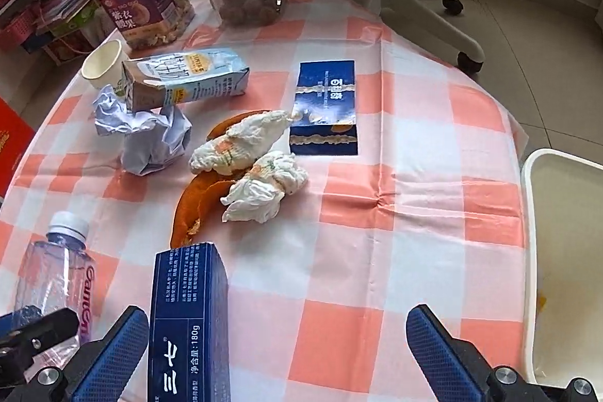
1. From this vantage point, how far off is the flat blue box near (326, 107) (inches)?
around 10.3 inches
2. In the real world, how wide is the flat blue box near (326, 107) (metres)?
around 0.053 metres
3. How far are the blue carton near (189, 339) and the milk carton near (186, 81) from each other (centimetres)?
around 22.0 centimetres
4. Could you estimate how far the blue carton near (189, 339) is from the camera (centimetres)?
around 16.5 centimetres
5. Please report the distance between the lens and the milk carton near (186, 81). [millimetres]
around 263 millimetres
